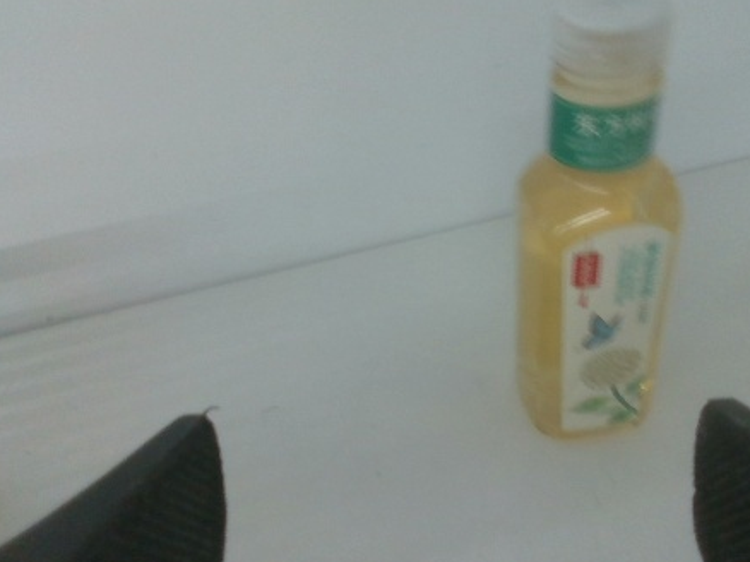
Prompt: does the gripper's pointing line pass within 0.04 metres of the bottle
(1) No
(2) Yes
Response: (1)

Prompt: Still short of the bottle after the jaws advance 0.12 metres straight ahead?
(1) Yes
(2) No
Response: (1)

